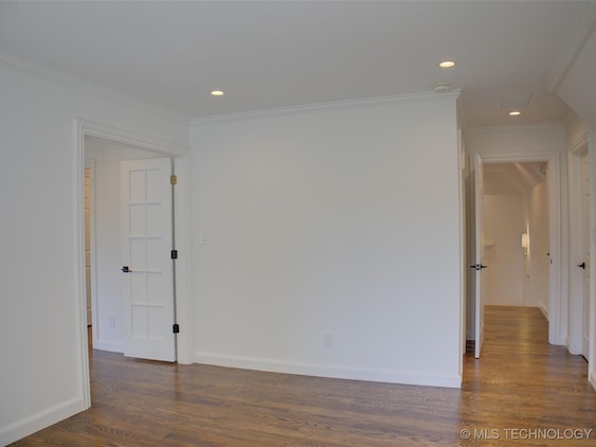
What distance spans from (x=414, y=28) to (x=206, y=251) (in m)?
2.83

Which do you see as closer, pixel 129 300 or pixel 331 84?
pixel 331 84

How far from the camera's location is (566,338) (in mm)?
4461

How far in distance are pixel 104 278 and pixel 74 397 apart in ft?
6.02

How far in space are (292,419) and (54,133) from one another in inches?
102

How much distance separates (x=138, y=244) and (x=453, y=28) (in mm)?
3502

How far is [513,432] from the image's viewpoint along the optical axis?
2.63 metres

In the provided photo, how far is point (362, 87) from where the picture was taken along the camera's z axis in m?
3.28

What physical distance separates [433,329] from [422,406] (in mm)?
645

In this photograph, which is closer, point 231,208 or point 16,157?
point 16,157

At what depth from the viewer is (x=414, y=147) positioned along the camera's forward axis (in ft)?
11.5

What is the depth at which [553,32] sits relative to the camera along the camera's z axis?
2315 mm

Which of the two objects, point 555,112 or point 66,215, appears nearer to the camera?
point 66,215

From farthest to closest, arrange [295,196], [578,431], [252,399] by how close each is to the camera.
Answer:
[295,196]
[252,399]
[578,431]

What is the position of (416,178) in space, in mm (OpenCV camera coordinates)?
(999, -379, 3493)

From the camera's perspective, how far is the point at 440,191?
11.2ft

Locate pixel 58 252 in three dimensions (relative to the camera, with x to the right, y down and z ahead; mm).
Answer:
(-1663, 203, 2980)

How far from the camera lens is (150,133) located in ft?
12.4

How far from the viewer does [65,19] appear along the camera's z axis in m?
2.21

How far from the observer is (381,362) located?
3603 mm

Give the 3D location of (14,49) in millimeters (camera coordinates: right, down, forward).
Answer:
(-1697, -1043, 2574)

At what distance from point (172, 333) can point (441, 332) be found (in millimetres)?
2589

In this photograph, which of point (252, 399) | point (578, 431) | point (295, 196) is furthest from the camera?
point (295, 196)
